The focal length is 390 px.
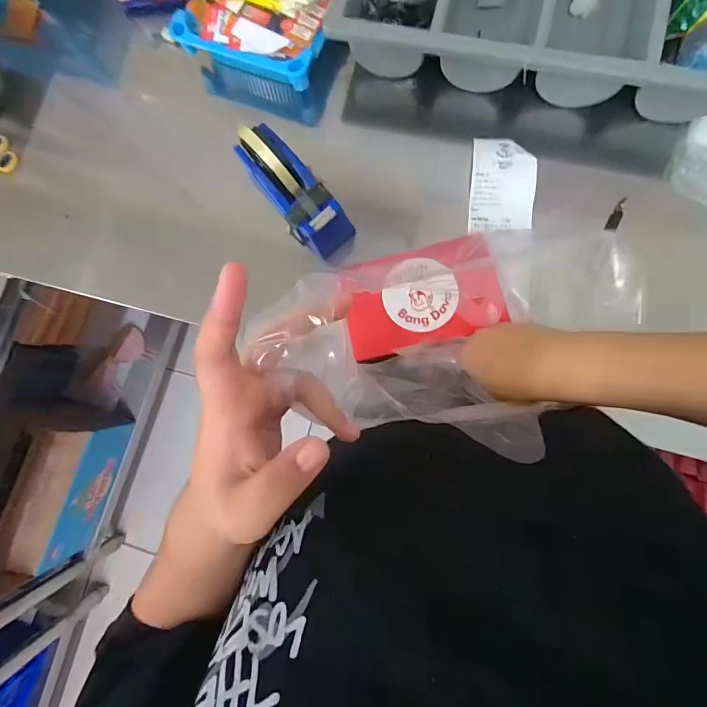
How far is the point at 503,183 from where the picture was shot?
47.4cm

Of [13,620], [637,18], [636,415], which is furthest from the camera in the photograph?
[13,620]

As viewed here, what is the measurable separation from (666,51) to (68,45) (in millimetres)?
991

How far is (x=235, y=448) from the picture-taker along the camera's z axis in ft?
0.611

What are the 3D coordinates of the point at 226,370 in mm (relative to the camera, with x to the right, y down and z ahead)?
(-57, 7, 174)

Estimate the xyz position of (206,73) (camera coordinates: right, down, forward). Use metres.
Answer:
(-0.227, -0.436, 0.561)

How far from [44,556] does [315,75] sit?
4.295 ft

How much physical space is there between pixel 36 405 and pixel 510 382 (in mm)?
1262

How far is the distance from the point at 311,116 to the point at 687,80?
0.465 m

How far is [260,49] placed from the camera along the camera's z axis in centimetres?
46.3

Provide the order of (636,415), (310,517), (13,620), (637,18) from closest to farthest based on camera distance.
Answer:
(310,517) < (636,415) < (637,18) < (13,620)

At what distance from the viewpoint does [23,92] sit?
65.1 centimetres

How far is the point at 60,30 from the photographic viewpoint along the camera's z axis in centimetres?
66.9

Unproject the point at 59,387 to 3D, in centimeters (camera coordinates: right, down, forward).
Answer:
(-86.0, 9.3, 115.0)

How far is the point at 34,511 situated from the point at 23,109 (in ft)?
3.131

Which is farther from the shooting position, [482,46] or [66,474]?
[66,474]

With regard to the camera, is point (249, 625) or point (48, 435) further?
point (48, 435)

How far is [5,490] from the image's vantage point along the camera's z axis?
3.418 feet

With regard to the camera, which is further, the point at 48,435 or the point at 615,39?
the point at 48,435

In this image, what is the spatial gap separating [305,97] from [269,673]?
62.7cm

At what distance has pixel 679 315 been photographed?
541 millimetres

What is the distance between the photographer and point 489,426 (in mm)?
257

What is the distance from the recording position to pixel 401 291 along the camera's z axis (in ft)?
1.398
